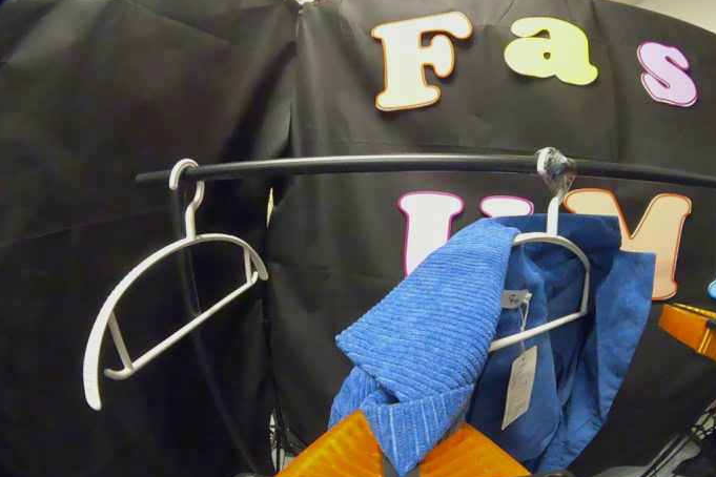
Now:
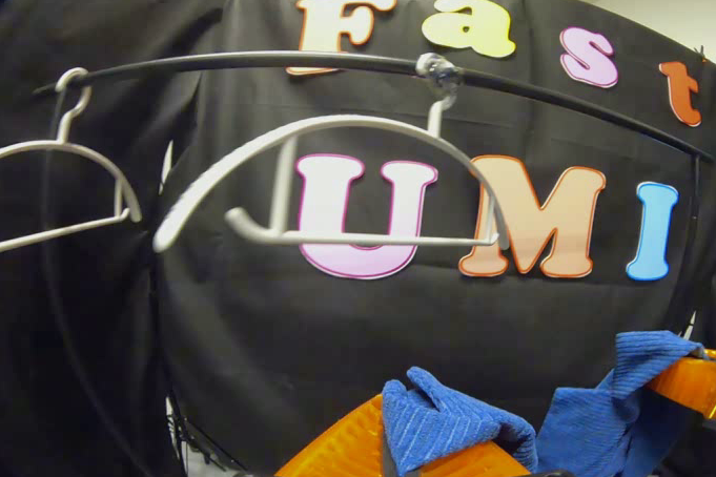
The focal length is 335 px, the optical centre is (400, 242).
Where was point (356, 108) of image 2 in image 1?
[452, 145]
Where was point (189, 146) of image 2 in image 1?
[291, 187]
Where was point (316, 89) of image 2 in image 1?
[409, 126]
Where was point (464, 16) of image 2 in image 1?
[542, 40]
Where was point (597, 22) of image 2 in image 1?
[668, 32]
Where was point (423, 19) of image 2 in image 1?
[503, 46]
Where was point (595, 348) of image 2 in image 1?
[672, 368]
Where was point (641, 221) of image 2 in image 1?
out of view
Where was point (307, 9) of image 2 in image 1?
[383, 40]
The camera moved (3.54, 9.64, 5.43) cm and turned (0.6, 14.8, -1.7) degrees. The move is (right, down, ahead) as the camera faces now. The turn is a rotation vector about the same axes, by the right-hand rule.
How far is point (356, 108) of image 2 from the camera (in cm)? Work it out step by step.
Match in image 1: (452, 145)
Lens distortion: too large to triangulate
Estimated depth ≈ 72.1 cm
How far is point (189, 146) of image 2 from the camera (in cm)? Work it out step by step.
Match in image 1: (291, 187)
Lens distortion: too large to triangulate
Estimated depth ≈ 67.7 cm
